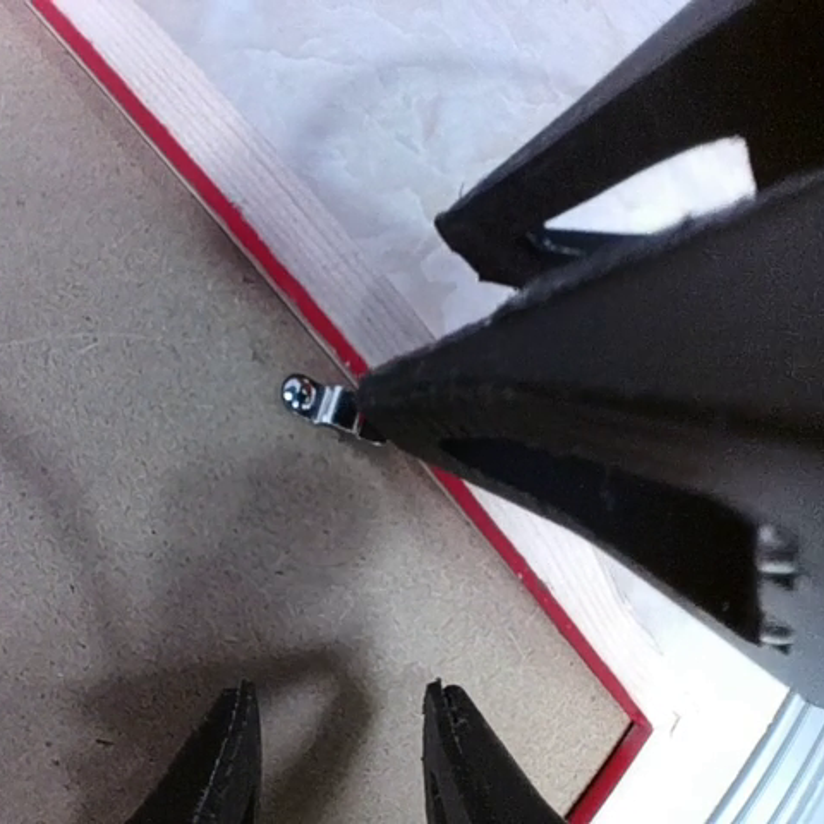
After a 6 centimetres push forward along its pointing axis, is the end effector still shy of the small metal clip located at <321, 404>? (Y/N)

N

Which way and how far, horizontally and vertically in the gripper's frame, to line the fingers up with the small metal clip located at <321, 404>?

0.3 centimetres to the left, 3.9 centimetres up

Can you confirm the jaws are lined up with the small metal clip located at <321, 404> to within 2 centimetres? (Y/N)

N

